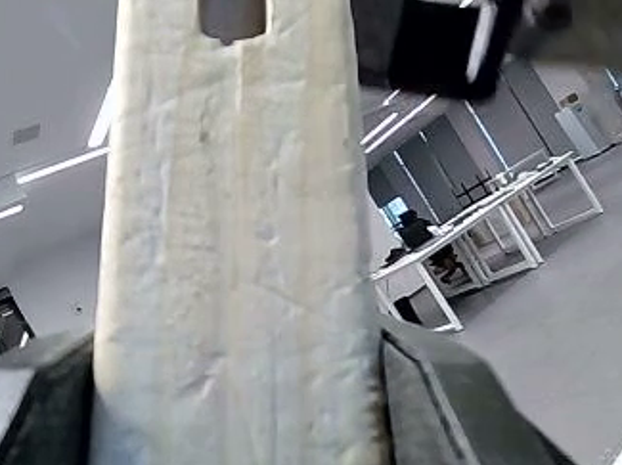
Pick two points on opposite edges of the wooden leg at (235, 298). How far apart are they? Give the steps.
Physical size ≈ 3.9 cm
Edges: (100, 298), (372, 298)
Apparent size = 372 - 100 = 272 px
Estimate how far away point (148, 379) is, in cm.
7.8
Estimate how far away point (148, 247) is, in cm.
8.3
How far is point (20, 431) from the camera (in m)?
0.06
